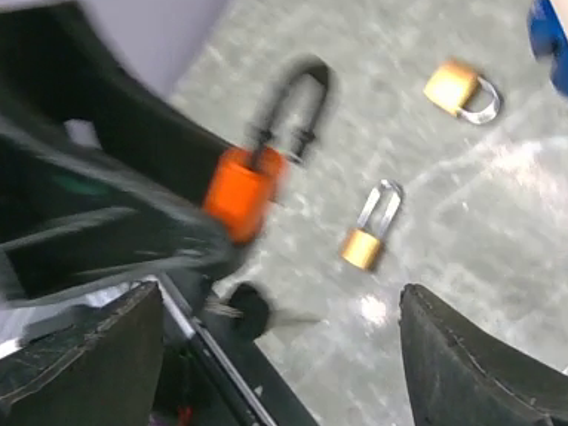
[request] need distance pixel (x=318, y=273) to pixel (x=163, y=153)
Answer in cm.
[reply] 27.0
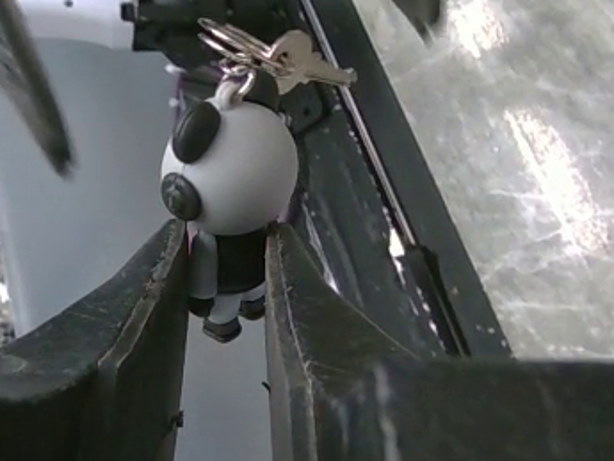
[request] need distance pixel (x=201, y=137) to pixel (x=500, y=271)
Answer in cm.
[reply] 36.7
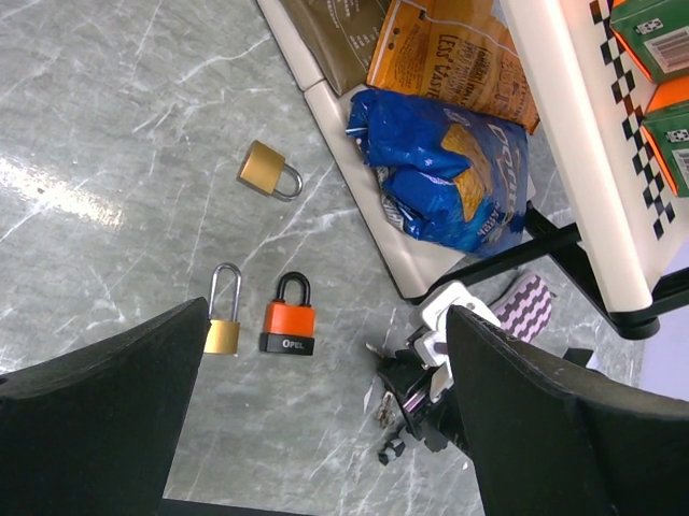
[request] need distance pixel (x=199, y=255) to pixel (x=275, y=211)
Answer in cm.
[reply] 7.7
